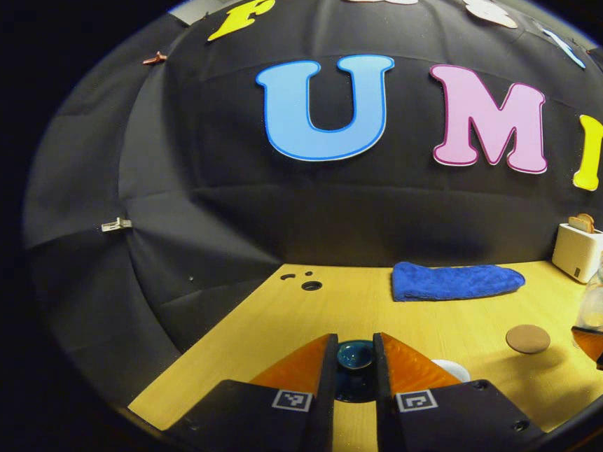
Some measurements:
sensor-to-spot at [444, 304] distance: 415 millimetres
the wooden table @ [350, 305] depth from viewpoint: 491 millimetres
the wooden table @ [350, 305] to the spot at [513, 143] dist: 650 millimetres
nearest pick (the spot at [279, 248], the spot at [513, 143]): the spot at [513, 143]
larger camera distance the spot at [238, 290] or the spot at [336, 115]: the spot at [238, 290]
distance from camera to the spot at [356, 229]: 611 millimetres
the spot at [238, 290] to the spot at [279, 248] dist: 238 millimetres
